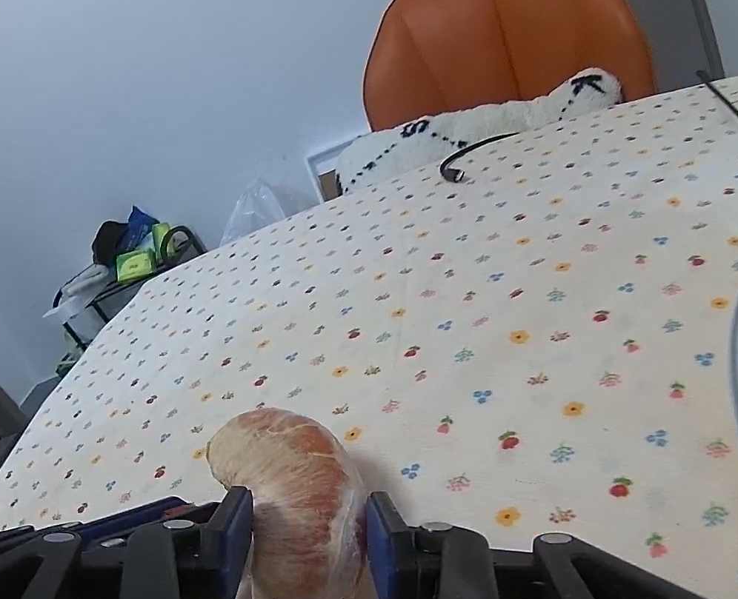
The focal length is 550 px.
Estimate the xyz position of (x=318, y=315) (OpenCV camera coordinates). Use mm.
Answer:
(-30, 9, 329)

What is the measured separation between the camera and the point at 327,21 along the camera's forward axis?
151.4cm

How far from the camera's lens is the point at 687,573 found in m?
0.118

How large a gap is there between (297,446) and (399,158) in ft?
2.343

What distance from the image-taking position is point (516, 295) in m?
0.256

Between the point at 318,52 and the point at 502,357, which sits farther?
the point at 318,52

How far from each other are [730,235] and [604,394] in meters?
0.117

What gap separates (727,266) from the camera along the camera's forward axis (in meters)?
0.209

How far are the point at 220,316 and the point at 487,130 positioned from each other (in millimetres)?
532

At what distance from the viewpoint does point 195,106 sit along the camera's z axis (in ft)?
5.523

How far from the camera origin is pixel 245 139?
1.740 m

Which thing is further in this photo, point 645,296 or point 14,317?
point 14,317

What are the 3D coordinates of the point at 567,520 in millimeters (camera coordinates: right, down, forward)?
(62, 65, 151)

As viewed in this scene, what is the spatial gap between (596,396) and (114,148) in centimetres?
195.9

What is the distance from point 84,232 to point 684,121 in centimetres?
210.6

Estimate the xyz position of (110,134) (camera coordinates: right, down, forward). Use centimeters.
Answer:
(-89.5, -61.2, 175.1)

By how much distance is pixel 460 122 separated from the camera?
789 millimetres

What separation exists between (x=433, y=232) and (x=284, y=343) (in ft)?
0.395

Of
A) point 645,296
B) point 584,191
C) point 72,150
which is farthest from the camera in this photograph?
point 72,150

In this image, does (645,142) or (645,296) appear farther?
(645,142)

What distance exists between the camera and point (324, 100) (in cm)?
164.7

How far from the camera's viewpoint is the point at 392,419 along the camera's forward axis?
22.4 cm

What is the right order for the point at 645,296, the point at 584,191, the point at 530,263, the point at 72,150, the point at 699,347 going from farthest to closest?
the point at 72,150 > the point at 584,191 > the point at 530,263 > the point at 645,296 > the point at 699,347
